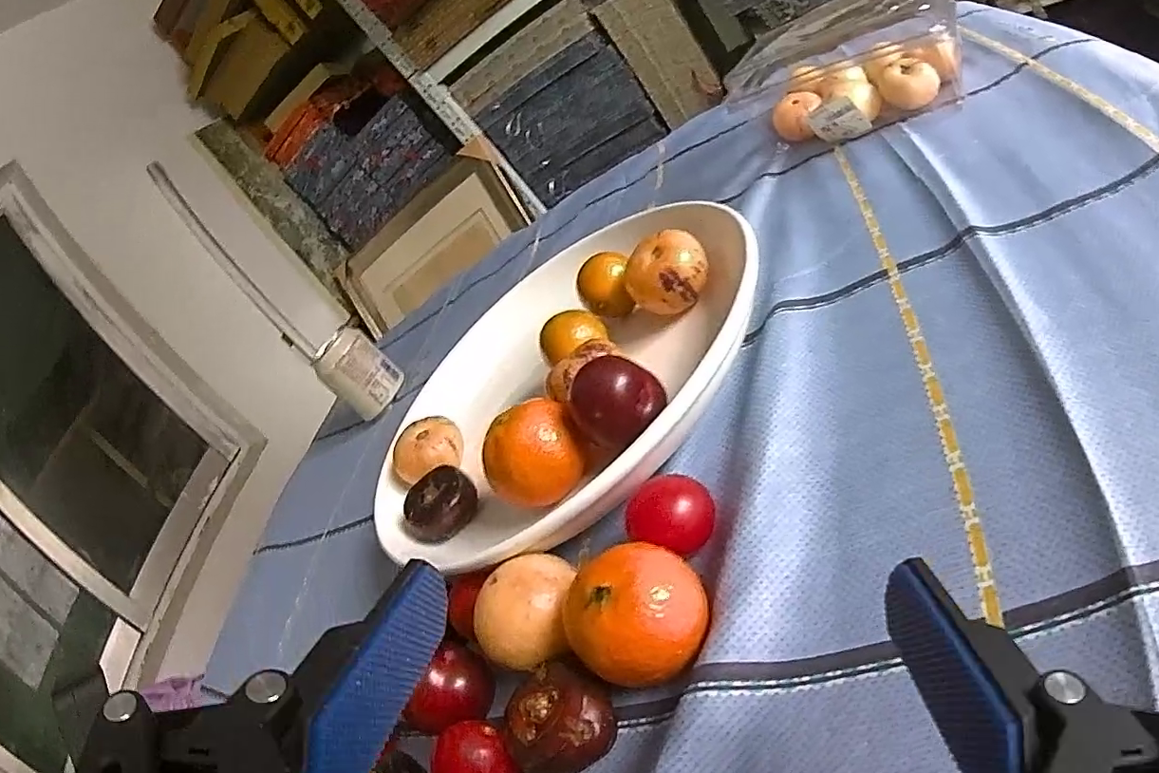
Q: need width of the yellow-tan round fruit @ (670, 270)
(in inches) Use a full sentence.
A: Measured across, the yellow-tan round fruit @ (670, 270) comes to 1.6in.
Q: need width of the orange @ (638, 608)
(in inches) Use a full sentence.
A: Measured across, the orange @ (638, 608) comes to 1.7in.
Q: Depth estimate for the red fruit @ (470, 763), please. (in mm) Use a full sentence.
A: The camera sees the red fruit @ (470, 763) at a depth of 164mm.
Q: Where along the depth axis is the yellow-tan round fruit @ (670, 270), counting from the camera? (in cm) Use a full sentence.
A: The yellow-tan round fruit @ (670, 270) appears at a camera distance of 28.3cm.
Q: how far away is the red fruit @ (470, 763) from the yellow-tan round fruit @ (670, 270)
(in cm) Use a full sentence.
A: In the real scene, the yellow-tan round fruit @ (670, 270) and the red fruit @ (470, 763) are separated by 23.4cm, point to point.
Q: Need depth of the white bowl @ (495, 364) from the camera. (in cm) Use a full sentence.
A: Looking through the camera, the white bowl @ (495, 364) is about 39.5cm away.
